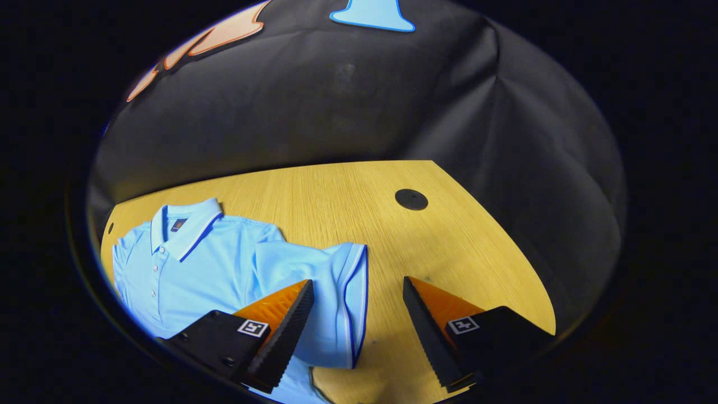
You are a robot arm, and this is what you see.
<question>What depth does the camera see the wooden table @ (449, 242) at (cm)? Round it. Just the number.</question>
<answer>21</answer>
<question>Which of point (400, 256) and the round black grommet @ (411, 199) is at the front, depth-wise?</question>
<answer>point (400, 256)</answer>
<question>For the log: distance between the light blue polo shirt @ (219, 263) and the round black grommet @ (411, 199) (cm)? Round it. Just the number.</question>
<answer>29</answer>
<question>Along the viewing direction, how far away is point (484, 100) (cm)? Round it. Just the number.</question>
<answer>32</answer>
